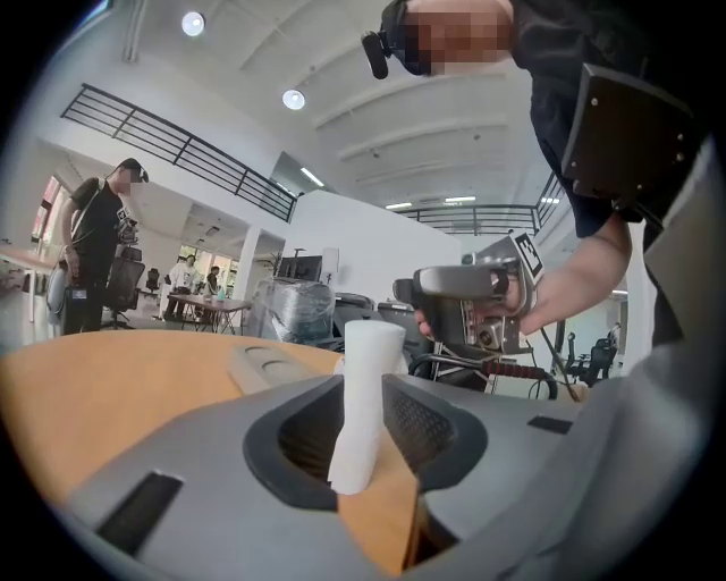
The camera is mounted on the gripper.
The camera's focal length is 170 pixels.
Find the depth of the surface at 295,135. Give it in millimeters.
approximately 4979 mm
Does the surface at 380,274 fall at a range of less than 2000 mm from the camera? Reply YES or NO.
NO
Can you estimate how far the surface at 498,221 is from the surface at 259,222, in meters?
approximately 7.334 m
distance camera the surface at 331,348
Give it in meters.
approximately 1.175 m
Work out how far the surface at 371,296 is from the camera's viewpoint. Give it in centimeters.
approximately 347.7 cm
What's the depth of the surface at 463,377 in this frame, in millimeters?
approximately 1524 mm
